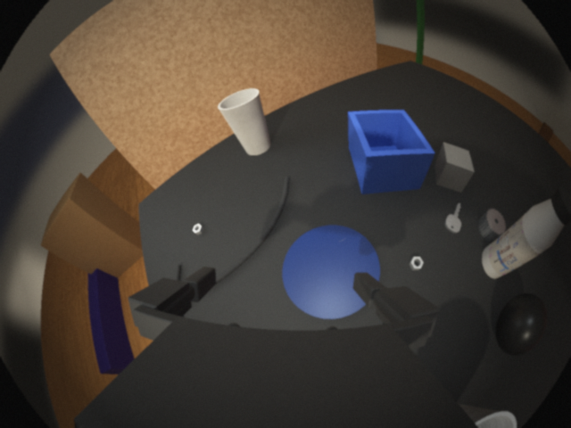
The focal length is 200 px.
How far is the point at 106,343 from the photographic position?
653 millimetres

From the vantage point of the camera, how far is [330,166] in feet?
0.897

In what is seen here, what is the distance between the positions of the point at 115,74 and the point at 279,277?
1.804 feet

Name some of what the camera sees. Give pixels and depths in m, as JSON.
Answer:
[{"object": "gear", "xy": [492, 225], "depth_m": 0.145}, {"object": "nut", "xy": [418, 261], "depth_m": 0.173}, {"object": "bin", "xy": [391, 162], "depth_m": 0.188}, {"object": "block", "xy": [453, 168], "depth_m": 0.181}, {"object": "cup", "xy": [247, 119], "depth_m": 0.259}, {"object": "coaster", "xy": [328, 270], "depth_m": 0.194}]

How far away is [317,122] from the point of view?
0.340 meters

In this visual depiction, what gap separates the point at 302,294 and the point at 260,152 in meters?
0.235

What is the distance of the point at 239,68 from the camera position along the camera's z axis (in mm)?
429

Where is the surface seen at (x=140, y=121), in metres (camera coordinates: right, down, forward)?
(-0.370, -0.235, 0.372)

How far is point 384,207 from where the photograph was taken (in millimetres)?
220

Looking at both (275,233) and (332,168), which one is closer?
(275,233)

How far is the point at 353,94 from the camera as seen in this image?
380mm

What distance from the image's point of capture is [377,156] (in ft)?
0.599

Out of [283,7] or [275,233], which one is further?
[283,7]

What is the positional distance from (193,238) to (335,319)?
21.3 centimetres

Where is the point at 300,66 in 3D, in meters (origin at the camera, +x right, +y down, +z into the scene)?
(0.047, -0.475, 0.514)

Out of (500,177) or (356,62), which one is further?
(356,62)

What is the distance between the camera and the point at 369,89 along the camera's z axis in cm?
38.3

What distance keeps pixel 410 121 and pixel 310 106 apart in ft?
0.775
